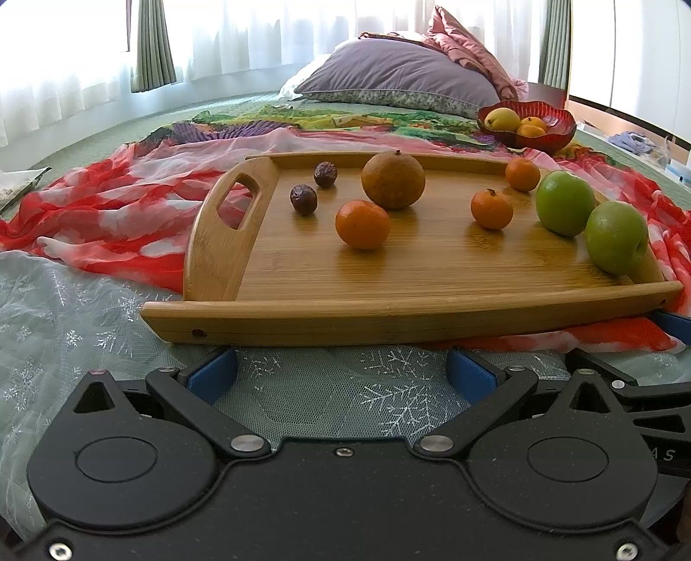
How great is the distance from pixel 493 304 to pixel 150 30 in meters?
1.837

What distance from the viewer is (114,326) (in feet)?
0.515

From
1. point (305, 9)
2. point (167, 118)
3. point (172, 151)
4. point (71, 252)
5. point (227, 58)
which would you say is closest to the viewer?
point (71, 252)

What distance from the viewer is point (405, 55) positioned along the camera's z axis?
86.8cm

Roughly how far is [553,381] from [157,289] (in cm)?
21.7

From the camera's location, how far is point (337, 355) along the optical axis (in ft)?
0.489

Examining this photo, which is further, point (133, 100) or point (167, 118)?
point (133, 100)

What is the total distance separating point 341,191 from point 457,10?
1707 mm

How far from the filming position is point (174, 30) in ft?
3.863

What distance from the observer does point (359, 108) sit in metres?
0.841

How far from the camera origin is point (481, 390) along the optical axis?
0.334 ft

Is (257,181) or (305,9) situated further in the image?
(305,9)

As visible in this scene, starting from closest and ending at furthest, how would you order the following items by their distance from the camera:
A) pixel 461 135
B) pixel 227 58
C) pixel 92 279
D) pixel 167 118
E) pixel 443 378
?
pixel 443 378, pixel 92 279, pixel 461 135, pixel 167 118, pixel 227 58

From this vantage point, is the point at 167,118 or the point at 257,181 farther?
the point at 167,118

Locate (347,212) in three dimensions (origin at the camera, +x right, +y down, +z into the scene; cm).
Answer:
(0.2, -3.7, 20.0)

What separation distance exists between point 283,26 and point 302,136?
1.330 m

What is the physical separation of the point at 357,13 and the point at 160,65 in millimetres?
1039

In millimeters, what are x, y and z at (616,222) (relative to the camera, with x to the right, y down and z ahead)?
(196, -36, 167)

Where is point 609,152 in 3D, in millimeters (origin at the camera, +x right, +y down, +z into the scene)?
(744, -336, 626)

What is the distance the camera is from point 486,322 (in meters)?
0.145

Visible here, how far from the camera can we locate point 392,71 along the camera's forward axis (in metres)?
0.856

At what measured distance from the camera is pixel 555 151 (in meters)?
0.485

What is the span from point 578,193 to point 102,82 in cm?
168.6
